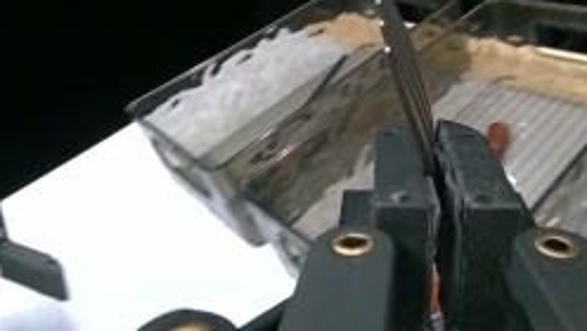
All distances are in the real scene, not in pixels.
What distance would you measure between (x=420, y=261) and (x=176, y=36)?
1059 millimetres

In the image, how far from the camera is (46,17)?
0.916m

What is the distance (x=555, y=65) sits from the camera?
37.9 cm

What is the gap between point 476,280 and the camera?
2.98 inches

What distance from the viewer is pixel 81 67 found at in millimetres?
973

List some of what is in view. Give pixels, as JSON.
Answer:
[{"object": "utensil", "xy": [408, 72]}]

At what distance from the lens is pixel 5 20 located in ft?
2.896

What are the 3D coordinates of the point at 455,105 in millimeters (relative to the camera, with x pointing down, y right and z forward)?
(-49, 134, 409)

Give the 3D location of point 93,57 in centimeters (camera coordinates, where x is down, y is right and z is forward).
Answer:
(-19.7, -35.6, 98.1)

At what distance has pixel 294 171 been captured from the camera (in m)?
0.330

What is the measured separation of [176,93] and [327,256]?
1.372ft

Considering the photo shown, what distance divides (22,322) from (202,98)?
21.7 centimetres

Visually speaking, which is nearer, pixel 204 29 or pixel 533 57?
pixel 533 57

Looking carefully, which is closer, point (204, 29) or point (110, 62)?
point (110, 62)

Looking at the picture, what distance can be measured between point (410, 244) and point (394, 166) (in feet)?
0.052

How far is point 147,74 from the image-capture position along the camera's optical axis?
1.053 meters

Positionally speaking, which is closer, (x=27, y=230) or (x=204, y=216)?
(x=204, y=216)

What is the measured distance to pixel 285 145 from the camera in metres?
0.350
